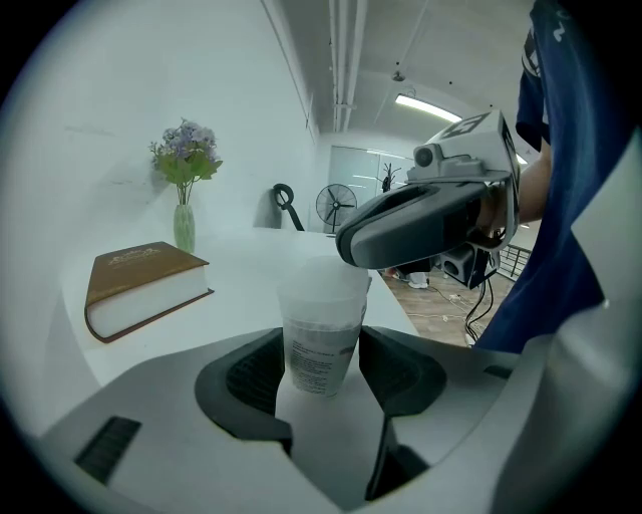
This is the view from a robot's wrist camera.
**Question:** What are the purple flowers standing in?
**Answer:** The purple flowers are in a slim, greenish vase.

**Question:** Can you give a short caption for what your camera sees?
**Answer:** A gripper closes around a plastic cup on a table, with a book and a vase of flowers nearby.

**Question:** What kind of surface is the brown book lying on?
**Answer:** A white tabletop.

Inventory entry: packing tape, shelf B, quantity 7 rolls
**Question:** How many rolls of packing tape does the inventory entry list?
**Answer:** The entry lists 7 rolls of packing tape.

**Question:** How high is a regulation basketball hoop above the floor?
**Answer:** A regulation basketball hoop is 10 feet, or about 3.05 metres, above the floor.

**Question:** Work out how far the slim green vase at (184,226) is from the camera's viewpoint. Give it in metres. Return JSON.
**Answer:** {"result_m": 0.30}

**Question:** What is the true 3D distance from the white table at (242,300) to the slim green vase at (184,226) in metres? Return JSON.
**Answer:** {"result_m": 0.29}

